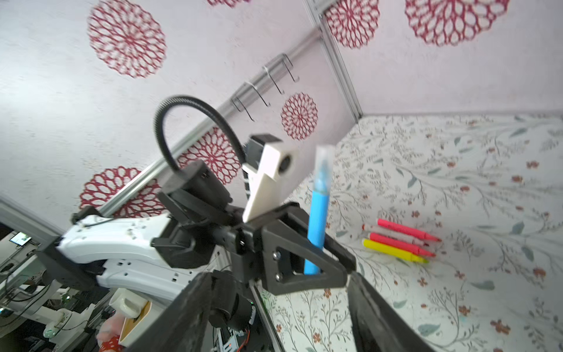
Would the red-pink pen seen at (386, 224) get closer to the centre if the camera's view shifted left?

no

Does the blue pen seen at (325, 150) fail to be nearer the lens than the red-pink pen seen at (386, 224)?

no

